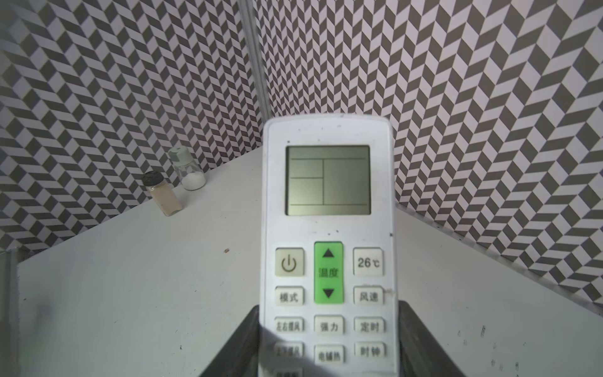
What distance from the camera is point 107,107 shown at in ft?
1.667

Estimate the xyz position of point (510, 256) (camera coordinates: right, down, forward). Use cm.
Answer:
(38.9, 11.3, 42.8)

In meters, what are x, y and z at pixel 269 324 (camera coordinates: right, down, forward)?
(-0.019, 0.046, 0.080)

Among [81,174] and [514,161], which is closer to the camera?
[514,161]

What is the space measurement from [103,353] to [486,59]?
0.746m

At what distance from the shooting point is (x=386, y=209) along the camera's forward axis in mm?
86

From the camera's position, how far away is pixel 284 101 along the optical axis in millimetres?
696

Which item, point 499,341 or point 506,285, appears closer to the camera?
point 499,341

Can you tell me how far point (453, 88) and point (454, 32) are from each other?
0.252 feet

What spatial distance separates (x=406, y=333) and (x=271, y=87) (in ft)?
2.553

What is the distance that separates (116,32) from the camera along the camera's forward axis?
0.474 meters

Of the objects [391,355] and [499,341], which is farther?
[499,341]

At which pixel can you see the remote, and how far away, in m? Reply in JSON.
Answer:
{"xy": [327, 212], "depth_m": 0.085}

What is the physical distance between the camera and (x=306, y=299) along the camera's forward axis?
81 millimetres

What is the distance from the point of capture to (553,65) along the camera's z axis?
279 millimetres

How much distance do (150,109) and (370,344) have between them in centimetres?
73.8

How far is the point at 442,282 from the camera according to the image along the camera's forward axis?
0.413 metres

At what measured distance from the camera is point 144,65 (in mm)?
528
